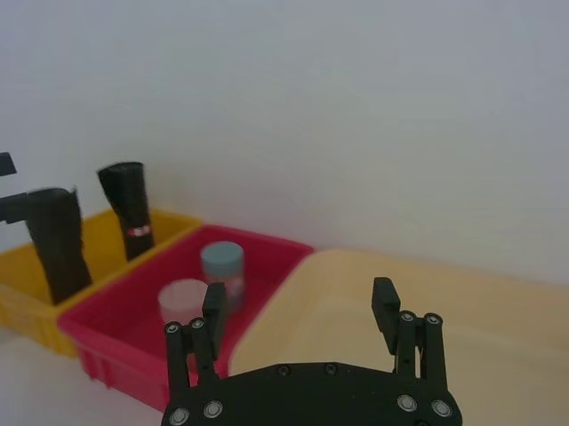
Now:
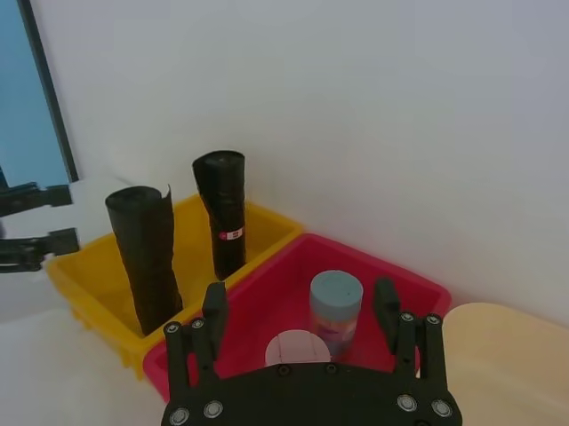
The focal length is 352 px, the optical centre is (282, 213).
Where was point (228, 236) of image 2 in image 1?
[136, 232]
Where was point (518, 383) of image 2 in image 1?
[368, 307]
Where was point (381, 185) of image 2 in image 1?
[254, 174]
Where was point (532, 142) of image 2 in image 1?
[339, 126]
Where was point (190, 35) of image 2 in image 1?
[90, 72]
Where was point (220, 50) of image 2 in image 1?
[117, 82]
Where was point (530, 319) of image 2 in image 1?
[365, 254]
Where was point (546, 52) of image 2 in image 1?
[331, 66]
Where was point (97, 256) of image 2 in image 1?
[11, 263]
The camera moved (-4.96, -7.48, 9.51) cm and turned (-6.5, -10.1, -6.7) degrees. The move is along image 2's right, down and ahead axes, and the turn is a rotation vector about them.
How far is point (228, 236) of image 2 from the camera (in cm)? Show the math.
Same point in image 1: (136, 232)
Lens distortion: small
With the camera's turn undone = (136, 232) rotated by (6.5, 10.1, 6.7) degrees = (205, 179)
Parallax in y = 179 - 236 = -57 px
Pixels from centre = 179 - 213 = -34 px
Depth = (focal length * move down - pixels from centre * move ahead) / parallax = (352 * (-7.48) - (-34) * 9.51) / (-57) = (-2632.96 - (-323.34)) / (-57) = -2309.62 / (-57) = 40.5 cm
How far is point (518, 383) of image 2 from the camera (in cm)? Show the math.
Same point in image 1: (368, 307)
Lens distortion: small
With the camera's turn undone = (368, 307) rotated by (6.5, 10.1, 6.7) degrees = (424, 283)
Parallax in y = 283 - 383 = -100 px
Pixels from centre = 283 - 213 = 70 px
Depth = (focal length * move down - pixels from centre * move ahead) / parallax = (352 * (-7.48) - 70 * 9.51) / (-100) = (-2632.96 - 665.7) / (-100) = -3298.66 / (-100) = 33.0 cm
